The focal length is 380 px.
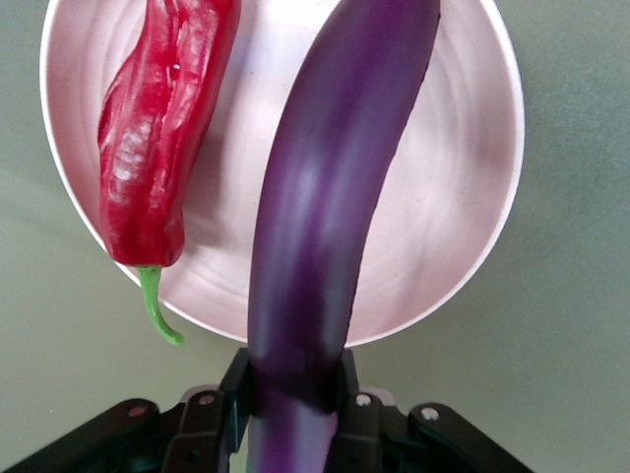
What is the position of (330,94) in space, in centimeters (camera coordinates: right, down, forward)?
(0.3, -3.9, 10.0)

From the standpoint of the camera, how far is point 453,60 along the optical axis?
0.141 metres

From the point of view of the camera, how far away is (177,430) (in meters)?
0.107

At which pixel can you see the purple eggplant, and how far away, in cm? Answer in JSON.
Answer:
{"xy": [325, 207], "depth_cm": 10.7}

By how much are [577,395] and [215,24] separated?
273 millimetres

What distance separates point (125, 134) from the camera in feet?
0.495

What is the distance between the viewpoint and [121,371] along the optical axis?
289 millimetres

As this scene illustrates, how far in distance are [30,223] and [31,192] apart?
23 millimetres

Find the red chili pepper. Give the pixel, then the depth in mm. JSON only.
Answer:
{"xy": [158, 138], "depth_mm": 151}

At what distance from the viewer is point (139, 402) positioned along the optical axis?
0.112 m

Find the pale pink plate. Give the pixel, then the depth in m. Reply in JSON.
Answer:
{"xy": [462, 197], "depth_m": 0.164}

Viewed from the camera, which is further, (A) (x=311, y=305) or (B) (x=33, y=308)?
(B) (x=33, y=308)

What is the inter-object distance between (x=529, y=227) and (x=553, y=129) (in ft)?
0.151

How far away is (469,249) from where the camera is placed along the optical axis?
16.6cm

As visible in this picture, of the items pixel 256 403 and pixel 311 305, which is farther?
pixel 256 403

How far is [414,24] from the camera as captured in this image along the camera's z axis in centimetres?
10.1

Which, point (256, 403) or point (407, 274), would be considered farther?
point (407, 274)

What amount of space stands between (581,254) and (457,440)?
13.2cm

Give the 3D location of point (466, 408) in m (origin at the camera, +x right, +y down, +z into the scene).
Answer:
(0.097, 0.109, 0.248)

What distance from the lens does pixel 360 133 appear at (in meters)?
0.102
